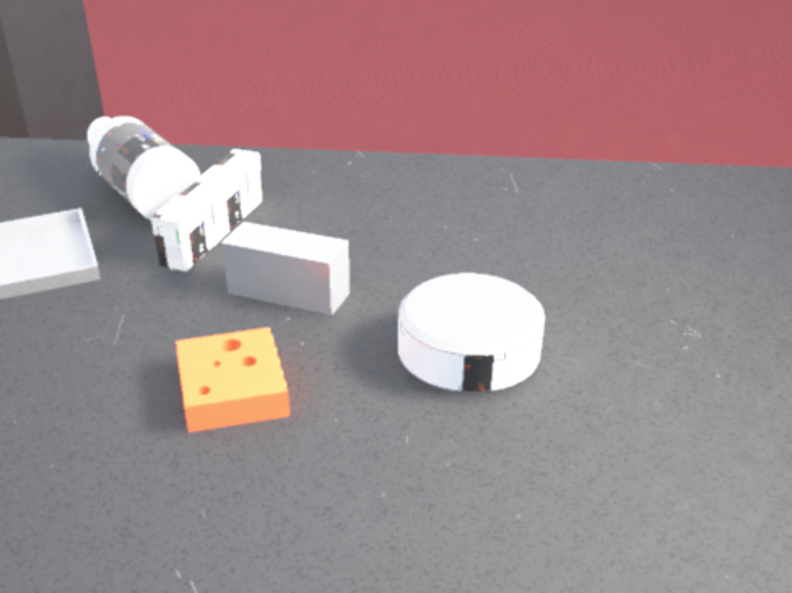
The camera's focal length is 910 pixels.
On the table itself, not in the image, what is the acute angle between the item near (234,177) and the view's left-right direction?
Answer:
70 degrees.
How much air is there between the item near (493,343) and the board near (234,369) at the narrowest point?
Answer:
74 mm.
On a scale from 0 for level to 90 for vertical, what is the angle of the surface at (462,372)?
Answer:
90 degrees.
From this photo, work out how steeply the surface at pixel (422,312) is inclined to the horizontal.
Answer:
0 degrees.
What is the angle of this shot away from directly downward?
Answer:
58 degrees.
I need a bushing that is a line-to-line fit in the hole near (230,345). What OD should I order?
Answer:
13 mm.
